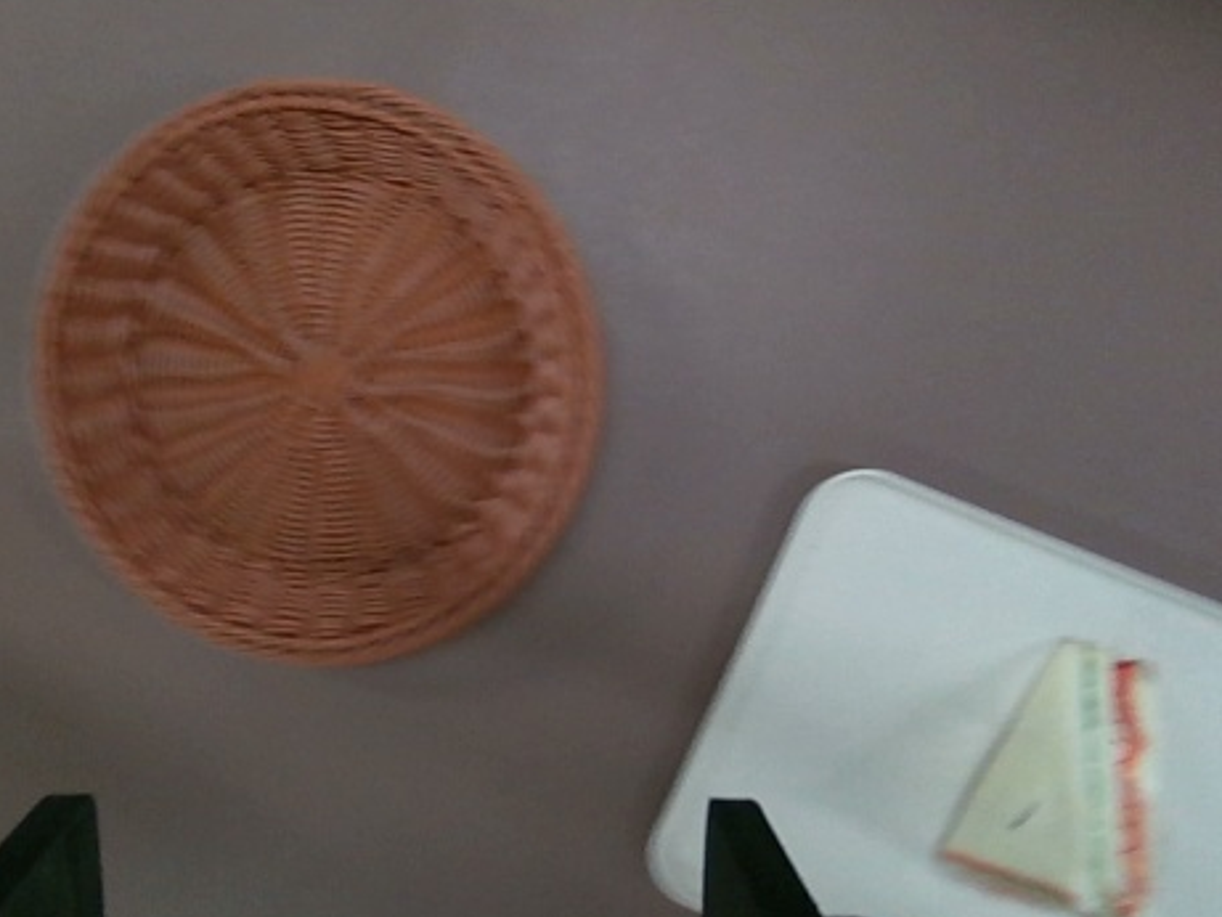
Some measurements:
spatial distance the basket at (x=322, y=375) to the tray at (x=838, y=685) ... 13.0 inches
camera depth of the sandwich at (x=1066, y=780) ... 21.9 inches
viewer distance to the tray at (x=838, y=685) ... 22.1 inches
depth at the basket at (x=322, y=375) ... 22.1 inches
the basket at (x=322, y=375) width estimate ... 11.5 inches
